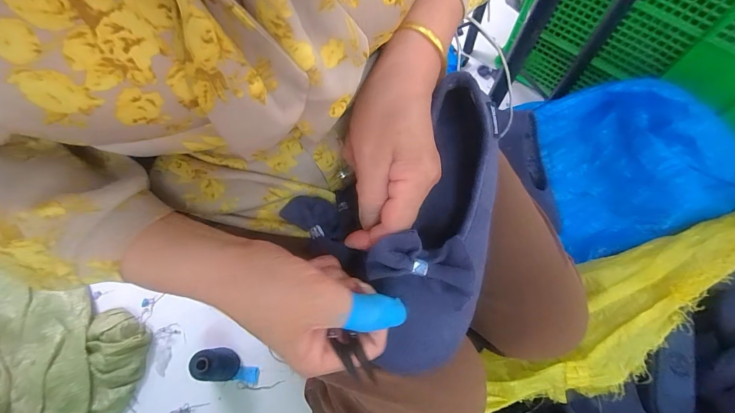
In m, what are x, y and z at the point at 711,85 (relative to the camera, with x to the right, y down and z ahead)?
(0.725, -0.257, 0.710)

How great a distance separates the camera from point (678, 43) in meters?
0.716

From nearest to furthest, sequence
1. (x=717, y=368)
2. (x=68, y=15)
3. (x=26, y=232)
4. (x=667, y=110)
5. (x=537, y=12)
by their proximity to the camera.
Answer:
(x=68, y=15) < (x=26, y=232) < (x=537, y=12) < (x=717, y=368) < (x=667, y=110)

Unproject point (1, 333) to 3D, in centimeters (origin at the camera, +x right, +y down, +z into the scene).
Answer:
(-75.5, 26.3, 70.1)

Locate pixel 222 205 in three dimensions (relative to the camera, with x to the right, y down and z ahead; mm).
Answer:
(-118, -1, 274)

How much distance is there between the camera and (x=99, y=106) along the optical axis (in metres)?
0.157

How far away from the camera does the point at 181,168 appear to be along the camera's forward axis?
0.851ft

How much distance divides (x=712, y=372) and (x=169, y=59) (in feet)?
2.684

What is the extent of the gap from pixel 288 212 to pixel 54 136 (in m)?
0.155

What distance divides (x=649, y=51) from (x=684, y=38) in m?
0.066

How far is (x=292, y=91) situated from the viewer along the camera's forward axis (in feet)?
0.609

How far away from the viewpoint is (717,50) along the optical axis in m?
0.686

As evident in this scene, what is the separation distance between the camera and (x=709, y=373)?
537 mm

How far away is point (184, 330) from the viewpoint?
0.702 metres

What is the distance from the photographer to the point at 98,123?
164 mm

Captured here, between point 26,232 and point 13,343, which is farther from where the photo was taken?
point 13,343

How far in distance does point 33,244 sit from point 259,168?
0.139 meters

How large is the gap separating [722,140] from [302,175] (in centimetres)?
79.0

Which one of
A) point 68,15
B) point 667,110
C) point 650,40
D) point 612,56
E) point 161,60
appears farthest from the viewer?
point 612,56

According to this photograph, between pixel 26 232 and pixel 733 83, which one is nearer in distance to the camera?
pixel 26 232

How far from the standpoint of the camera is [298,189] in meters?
0.284
